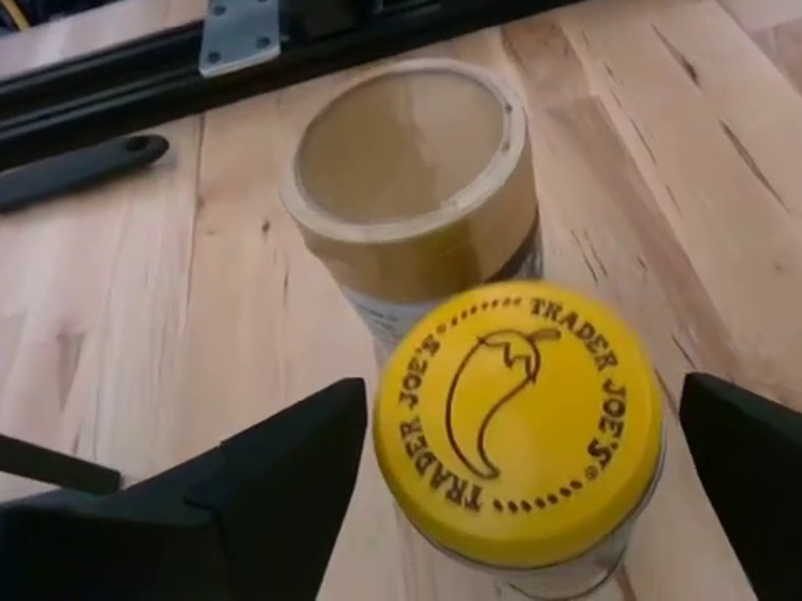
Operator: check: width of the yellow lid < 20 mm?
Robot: no
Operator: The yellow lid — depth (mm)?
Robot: ~87 mm
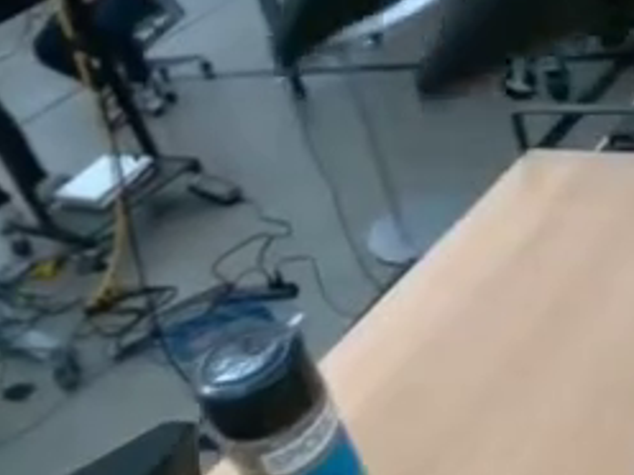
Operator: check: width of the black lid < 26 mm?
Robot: no
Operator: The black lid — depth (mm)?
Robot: ~288 mm
